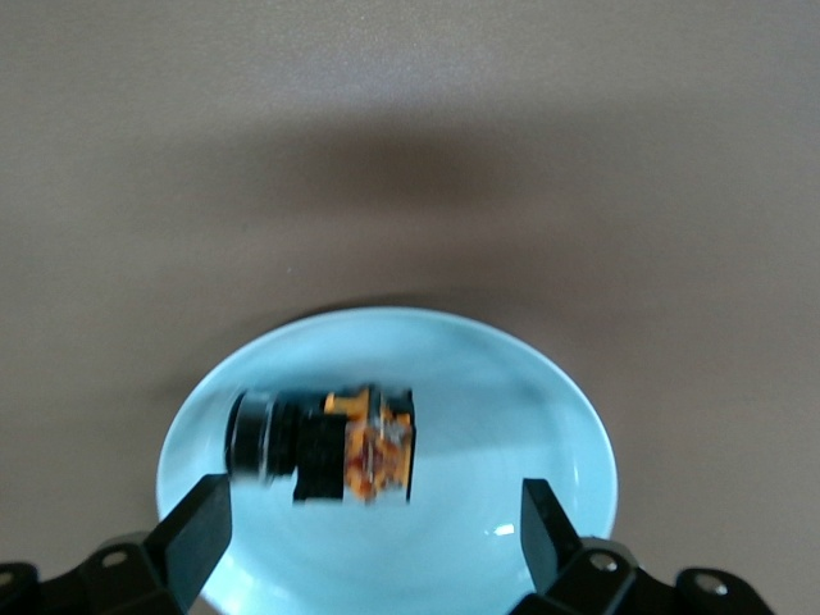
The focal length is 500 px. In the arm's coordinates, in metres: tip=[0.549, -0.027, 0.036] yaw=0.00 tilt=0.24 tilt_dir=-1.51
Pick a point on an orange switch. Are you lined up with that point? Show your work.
Orange switch: pixel (337, 443)
Going straight down, the gripper lands at: (381, 459)
Gap right in the image ≈ -0.016 m
Gap up in the image ≈ 0.006 m
Image right, in the arm's axes = (cos(yaw), sin(yaw)) = (cos(0.00), sin(0.00)) = (1.000, 0.000)
Image up, in the arm's axes = (-sin(yaw), cos(yaw)) = (0.000, 1.000)
Move = gap right * image right + gap up * image up = -0.016 * (1.000, 0.000) + 0.006 * (0.000, 1.000) = (-0.016, 0.006) m
Goal = tip + move = (0.549, -0.027) + (-0.016, 0.006) = (0.533, -0.021) m
Distance to move = sqrt((-0.016)^2 + 0.006^2) = 0.017 m
Lined up (within 0.02 m)? 0.017 < 0.02, so yes
